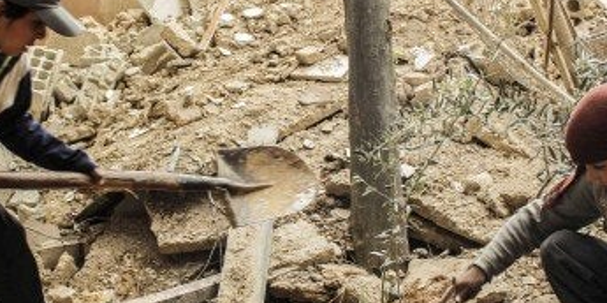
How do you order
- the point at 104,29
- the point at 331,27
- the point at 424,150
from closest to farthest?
the point at 424,150 < the point at 331,27 < the point at 104,29

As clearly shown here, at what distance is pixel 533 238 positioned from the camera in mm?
3532

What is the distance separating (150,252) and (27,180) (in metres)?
2.11

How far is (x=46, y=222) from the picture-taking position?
226 inches

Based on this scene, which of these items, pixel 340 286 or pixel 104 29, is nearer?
pixel 340 286

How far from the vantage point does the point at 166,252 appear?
16.5 feet

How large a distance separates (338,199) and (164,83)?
8.46 ft

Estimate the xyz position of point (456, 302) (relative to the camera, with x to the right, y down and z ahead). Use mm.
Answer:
(535, 528, 3483)

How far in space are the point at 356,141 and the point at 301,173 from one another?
397mm

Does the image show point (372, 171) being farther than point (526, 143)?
No

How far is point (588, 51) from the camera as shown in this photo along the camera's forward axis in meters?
5.25

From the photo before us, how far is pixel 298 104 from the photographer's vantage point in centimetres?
610

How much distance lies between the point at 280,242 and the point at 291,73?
2.12 meters

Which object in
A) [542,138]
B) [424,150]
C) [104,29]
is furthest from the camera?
[104,29]

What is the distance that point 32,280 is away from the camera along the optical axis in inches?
127

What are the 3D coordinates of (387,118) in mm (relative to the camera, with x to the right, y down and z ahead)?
(387, -150, 4566)

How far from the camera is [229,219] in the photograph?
436 cm

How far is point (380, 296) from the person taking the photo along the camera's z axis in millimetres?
4148

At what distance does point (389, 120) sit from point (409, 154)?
835 mm

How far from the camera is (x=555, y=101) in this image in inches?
199

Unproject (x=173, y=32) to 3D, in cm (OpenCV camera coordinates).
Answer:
(-104, -95, 779)

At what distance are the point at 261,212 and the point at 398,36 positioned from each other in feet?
10.5

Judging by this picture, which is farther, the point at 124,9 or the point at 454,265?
the point at 124,9
